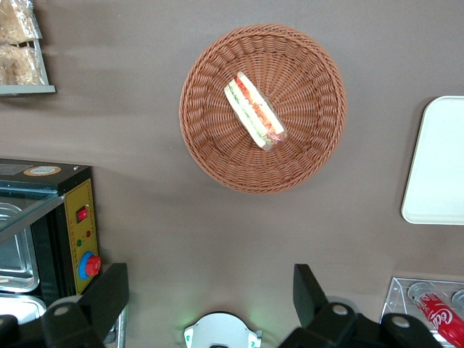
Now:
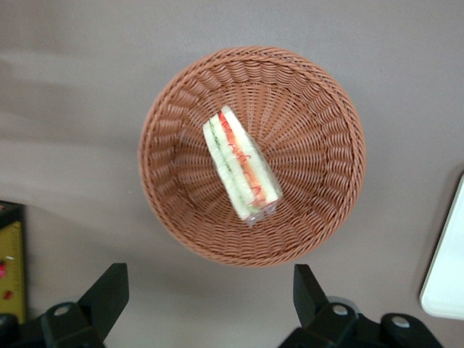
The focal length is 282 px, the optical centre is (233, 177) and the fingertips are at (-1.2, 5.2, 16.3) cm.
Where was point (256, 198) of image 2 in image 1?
[269, 131]
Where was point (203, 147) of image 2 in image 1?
[225, 106]
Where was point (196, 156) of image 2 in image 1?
[220, 113]
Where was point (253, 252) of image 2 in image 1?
[269, 182]
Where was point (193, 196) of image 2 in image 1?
[220, 145]
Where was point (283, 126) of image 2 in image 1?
[283, 83]
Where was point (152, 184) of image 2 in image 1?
[191, 136]
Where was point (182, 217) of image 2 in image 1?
[213, 160]
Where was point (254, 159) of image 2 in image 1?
[265, 106]
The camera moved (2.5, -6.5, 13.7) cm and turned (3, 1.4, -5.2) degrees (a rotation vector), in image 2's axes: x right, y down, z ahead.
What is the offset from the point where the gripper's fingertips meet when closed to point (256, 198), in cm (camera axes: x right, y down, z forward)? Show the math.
Same point in image 1: (269, 131)
Lens distortion: small
Without the rotation = (269, 131) rotated by (-3, -1.4, 5.2) degrees = (265, 149)
Shift in y = 149 - 198 = -49 px
Pixels from centre = 149 - 177 = -28 px
Depth = (focal length * move down - pixels from centre * move ahead) / shift = (282 * (-6.5) - (-28) * 13.7) / (-49) = (-1833 - (-383.6)) / (-49) = -1449.4 / (-49) = 29.6 cm
Right of the camera = (x - centre x) * depth / focal length = (256 - 233) * 29.6 / 282 = 2.4 cm
Down from the camera = (y - centre y) * depth / focal length = (198 - 177) * 29.6 / 282 = 2.2 cm
From the fingertips = (right, down, depth) - fingertips = (2.4, 2.2, 29.6) - (-1.2, 5.2, 16.3) = (3.6, -3.0, 13.3) cm
Is that point where the fingertips would close? no
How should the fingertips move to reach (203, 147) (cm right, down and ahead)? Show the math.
Same point in image 1: (225, 106)
Lens distortion: small
Without the rotation = (225, 106) rotated by (-3, -1.4, 5.2) degrees = (224, 121)
Shift in y = 121 - 147 = -26 px
Pixels from centre = 121 - 177 = -56 px
Depth = (focal length * move down - pixels from centre * move ahead) / shift = (282 * (-6.5) - (-56) * 13.7) / (-26) = (-1833 - (-767.2)) / (-26) = -1065.8 / (-26) = 41.0 cm
Right of the camera = (x - centre x) * depth / focal length = (203 - 233) * 41.0 / 282 = -4.4 cm
Down from the camera = (y - centre y) * depth / focal length = (147 - 177) * 41.0 / 282 = -4.4 cm
From the fingertips = (right, down, depth) - fingertips = (-4.4, -4.4, 41.0) - (-1.2, 5.2, 16.3) = (-3.2, -9.6, 24.7) cm
Is that point where the fingertips would close? no
